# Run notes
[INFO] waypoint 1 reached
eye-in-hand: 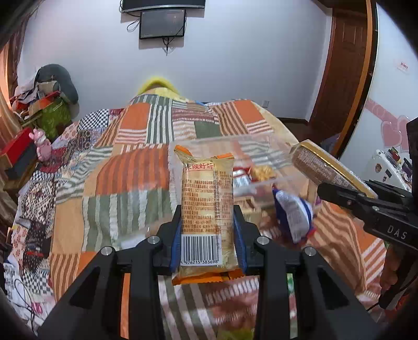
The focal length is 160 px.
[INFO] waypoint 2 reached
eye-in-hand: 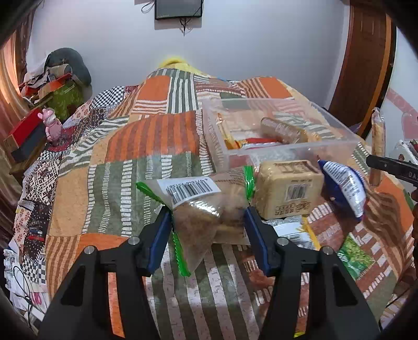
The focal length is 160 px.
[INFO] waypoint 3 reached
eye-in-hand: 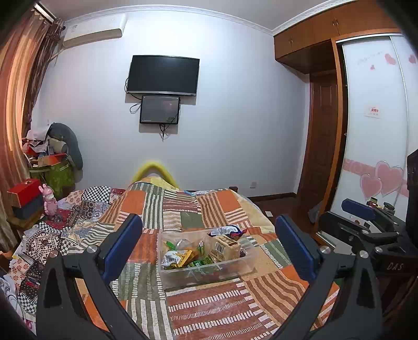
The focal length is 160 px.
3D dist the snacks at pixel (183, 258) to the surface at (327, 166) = 85.8 in
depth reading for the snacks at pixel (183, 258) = 13.0 in
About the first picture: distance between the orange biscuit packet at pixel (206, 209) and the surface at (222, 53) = 65.2 in
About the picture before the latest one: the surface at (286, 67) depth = 54.8 in
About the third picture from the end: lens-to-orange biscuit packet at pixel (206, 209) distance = 3.9 in
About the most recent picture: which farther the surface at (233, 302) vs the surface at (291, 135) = the surface at (291, 135)
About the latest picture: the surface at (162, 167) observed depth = 66.0 in
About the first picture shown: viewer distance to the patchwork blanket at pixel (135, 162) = 13.5 in
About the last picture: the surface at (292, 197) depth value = 93.0 in
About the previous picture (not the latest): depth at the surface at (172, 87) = 22.4 in
